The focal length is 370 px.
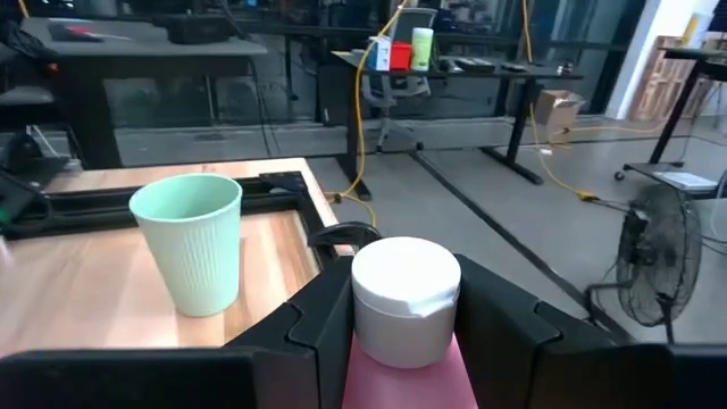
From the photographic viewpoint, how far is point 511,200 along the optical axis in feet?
8.173

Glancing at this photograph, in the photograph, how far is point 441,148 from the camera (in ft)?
10.915

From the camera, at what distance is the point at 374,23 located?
345.6cm

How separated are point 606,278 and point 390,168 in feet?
5.175

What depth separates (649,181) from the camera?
286.5 cm

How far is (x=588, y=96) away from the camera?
4587mm

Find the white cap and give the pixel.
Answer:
(406, 289)

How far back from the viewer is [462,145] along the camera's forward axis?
3359 mm

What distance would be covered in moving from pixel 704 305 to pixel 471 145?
2057 mm

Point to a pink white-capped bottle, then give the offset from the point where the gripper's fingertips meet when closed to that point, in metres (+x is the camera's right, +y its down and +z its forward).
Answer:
[406, 375], offset (-0.002, 0.023, -0.021)

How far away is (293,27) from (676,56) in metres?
2.940

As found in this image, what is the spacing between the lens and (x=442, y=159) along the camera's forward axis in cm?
307.3

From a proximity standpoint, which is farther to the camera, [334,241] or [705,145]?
[705,145]

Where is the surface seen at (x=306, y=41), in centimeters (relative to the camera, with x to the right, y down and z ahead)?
(-59.5, -150.8, 338.3)

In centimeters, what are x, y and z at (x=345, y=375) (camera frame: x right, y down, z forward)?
(-0.6, 4.1, 8.8)

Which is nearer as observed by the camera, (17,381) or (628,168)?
(17,381)

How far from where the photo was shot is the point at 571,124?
13.513 ft

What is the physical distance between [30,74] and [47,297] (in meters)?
0.381

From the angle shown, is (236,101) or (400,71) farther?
(236,101)
